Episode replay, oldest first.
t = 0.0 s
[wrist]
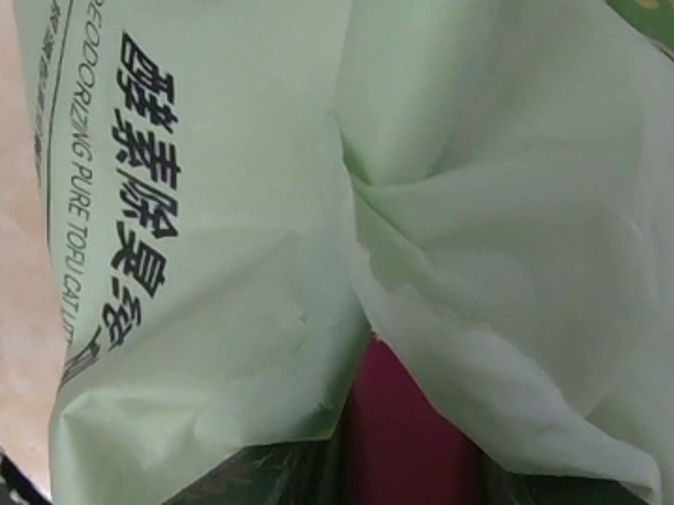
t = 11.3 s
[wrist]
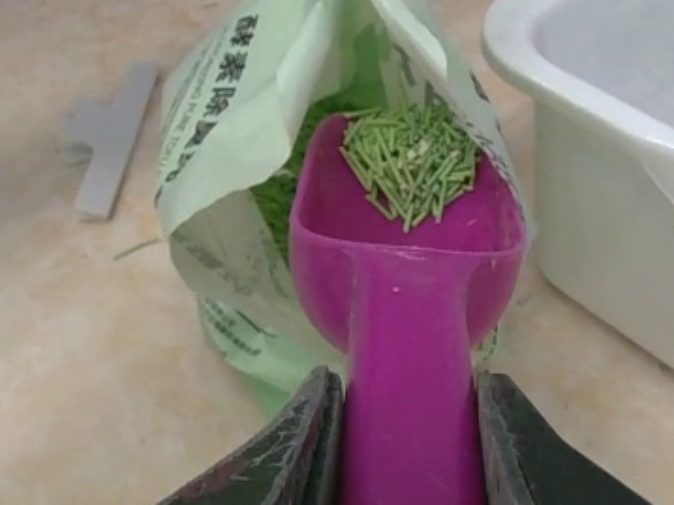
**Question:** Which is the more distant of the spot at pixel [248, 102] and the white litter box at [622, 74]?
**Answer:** The white litter box at [622, 74] sits farther back.

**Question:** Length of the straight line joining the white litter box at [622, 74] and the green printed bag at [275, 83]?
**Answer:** Best guess: 9.3 in.

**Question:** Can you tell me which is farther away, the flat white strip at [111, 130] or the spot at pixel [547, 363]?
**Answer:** The flat white strip at [111, 130] is the farther one.

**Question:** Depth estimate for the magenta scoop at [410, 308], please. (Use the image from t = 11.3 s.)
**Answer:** Close to 6.1 in.

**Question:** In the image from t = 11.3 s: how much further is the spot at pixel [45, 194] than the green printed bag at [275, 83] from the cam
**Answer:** 10.9 in.

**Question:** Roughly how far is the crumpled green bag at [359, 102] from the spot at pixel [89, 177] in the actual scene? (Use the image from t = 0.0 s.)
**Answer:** Best guess: 2.4 in.

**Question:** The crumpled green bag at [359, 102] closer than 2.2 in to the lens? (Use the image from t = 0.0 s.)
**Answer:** no

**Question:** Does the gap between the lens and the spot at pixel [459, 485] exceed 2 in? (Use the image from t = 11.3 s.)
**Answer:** yes

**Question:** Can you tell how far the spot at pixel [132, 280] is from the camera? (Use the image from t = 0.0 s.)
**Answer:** 5.4 in or so.

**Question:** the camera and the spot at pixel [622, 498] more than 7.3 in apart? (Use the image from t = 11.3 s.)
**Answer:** no

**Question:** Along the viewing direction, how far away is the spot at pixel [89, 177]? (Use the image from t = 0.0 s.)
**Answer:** Approximately 5.5 in.

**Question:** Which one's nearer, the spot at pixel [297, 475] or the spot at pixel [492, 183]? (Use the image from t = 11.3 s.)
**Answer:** The spot at pixel [297, 475], by the look of it.

